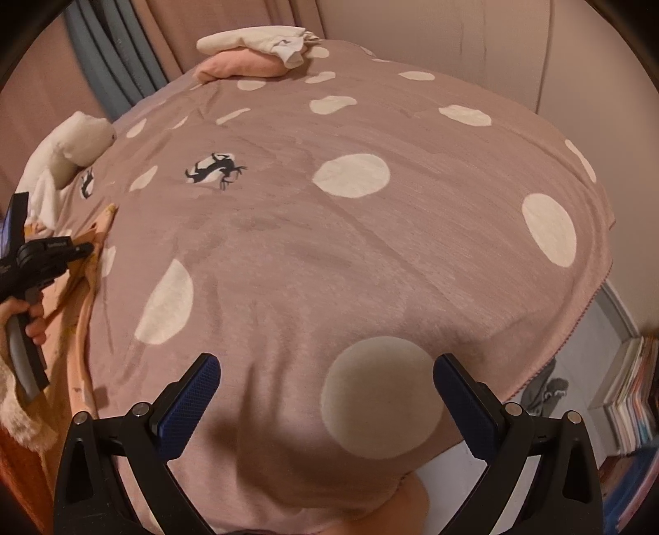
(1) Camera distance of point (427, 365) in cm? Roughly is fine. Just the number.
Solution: 13
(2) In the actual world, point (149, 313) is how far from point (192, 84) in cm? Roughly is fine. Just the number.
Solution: 64
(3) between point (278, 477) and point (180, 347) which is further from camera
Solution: point (180, 347)
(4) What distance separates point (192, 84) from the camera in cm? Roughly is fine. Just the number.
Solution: 44
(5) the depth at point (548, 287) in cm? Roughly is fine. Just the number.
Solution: 13
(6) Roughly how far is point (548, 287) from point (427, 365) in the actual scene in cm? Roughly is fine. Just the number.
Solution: 11
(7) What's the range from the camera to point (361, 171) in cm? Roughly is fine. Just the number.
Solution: 21
